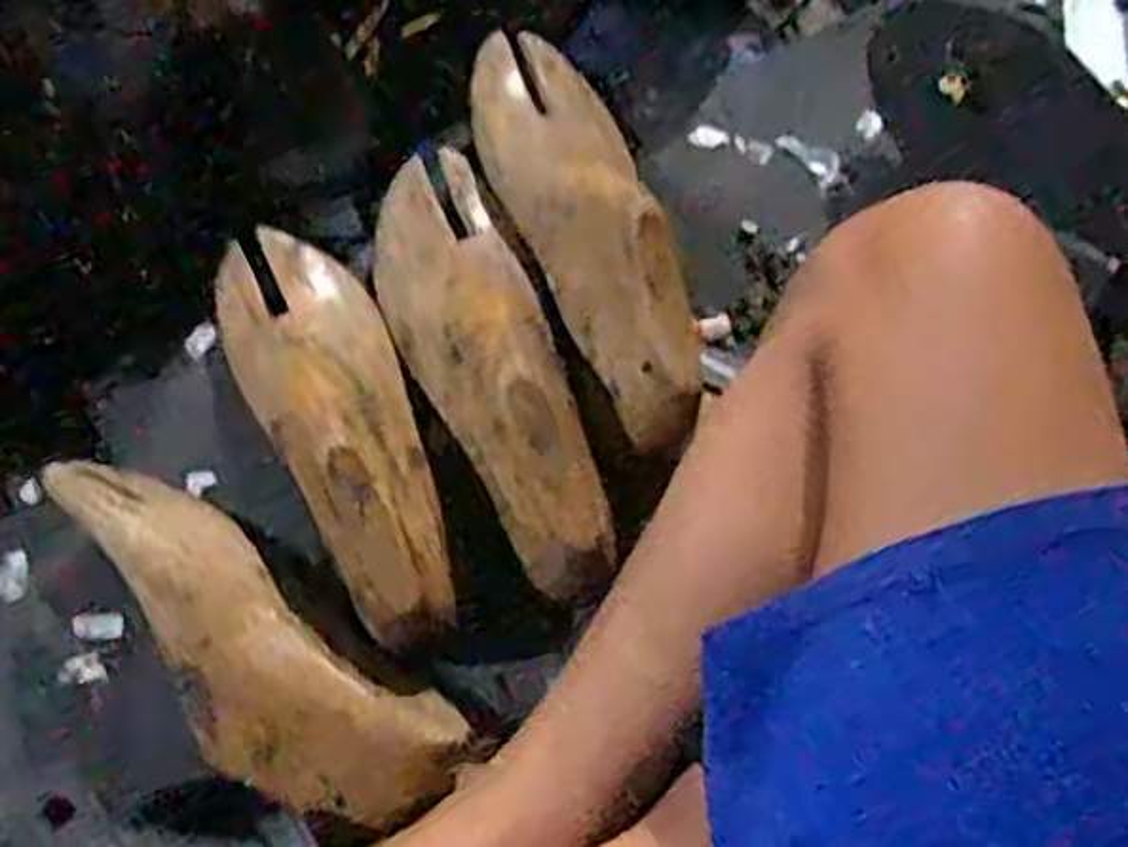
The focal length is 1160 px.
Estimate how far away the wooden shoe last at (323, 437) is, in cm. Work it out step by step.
Endpoints: (256, 230), (452, 625)
True span ≈ 21.6 cm
Span in the image = √((452 − 256)² + (625 − 230)²) = 441 px
Distance from the camera = focal length × true span / span in the image = 1160 × 21.6 / 441 = 56.8 cm
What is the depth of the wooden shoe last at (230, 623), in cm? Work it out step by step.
Endpoints: (43, 473), (432, 800)
True span ≈ 24.2 cm
Span in the image = √((432 − 43)² + (800 − 473)²) = 508 px
Distance from the camera = focal length × true span / span in the image = 1160 × 24.2 / 508 = 55.3 cm
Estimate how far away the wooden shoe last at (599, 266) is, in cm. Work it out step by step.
Endpoints: (491, 34), (694, 421)
True span ≈ 22.2 cm
Span in the image = √((694 − 491)² + (421 − 34)²) = 437 px
Distance from the camera = focal length × true span / span in the image = 1160 × 22.2 / 437 = 58.9 cm
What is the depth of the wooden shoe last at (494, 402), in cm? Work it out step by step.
Endpoints: (396, 174), (601, 584)
True span ≈ 23.0 cm
Span in the image = √((601 − 396)² + (584 − 174)²) = 458 px
Distance from the camera = focal length × true span / span in the image = 1160 × 23.0 / 458 = 58.3 cm
